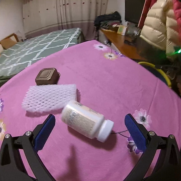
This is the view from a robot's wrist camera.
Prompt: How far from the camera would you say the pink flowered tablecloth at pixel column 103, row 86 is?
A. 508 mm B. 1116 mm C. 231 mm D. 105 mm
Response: C

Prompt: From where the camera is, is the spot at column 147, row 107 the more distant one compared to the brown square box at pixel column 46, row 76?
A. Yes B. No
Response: B

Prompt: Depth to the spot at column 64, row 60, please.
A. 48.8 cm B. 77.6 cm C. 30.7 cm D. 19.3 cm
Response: C

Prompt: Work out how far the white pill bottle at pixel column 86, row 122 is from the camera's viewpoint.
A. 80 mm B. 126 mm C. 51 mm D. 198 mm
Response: B

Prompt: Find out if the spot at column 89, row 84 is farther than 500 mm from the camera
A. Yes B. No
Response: B

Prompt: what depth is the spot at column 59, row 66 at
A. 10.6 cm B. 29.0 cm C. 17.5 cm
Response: B

